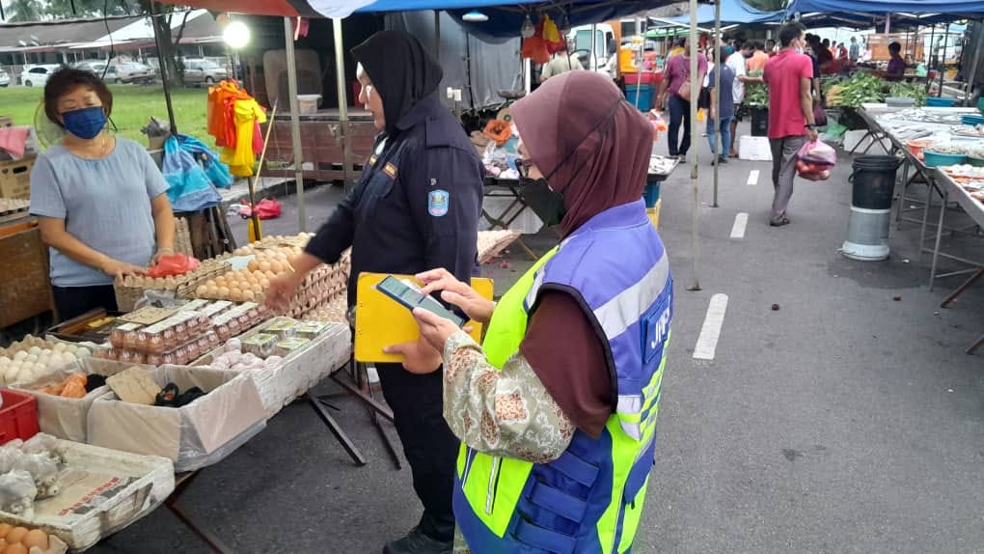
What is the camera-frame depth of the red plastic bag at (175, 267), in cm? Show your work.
Edges: (144, 272), (199, 263)
True size parallel to the image plane ≈ 31.1 cm
Size in pixels = sqrt((199 - 144)^2 + (272 - 263)^2) = 56 px
Focal length ≈ 740 px
Depth = focal length * true size / size in pixels = 740 * 31.1 / 56 = 411.0 cm
